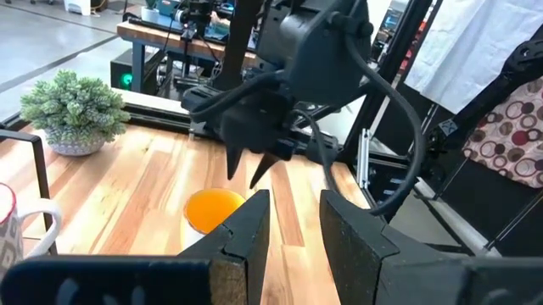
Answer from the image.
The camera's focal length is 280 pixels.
[request] If the gripper needs to retreat from the white handle near (46, 206), does it go right or left from the camera's viewpoint?
[reply] Right.
[request] If the mug near (13, 213) slid sideways at a constant speed, which way, left or right, would get it out of the photo later?
[reply] Right.
